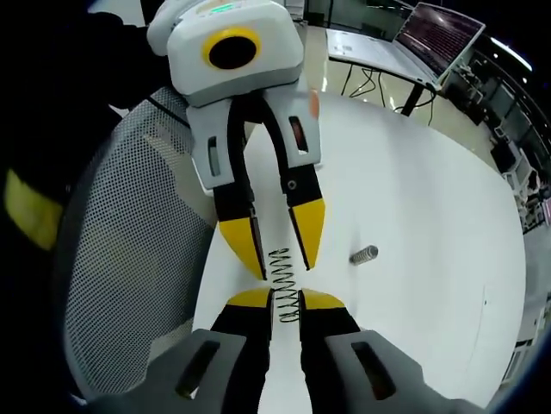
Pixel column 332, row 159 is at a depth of 29.3 centimeters.
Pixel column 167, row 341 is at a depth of 16.9 centimeters.
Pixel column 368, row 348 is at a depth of 4.7 centimeters.
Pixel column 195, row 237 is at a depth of 24.0 centimeters.
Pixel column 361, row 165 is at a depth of 29.1 centimeters.
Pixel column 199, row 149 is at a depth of 10.6 centimeters.
